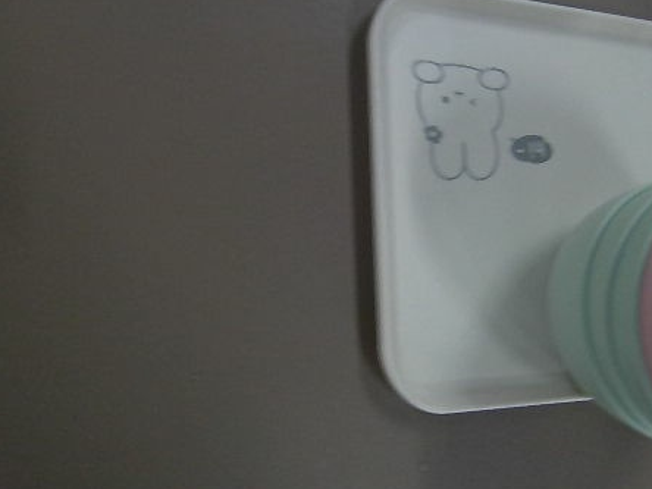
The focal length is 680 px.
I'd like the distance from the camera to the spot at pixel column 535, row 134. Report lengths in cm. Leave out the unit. 38.8
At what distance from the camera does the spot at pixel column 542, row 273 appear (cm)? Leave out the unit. 38.8
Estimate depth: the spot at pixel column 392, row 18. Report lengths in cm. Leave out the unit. 35.2
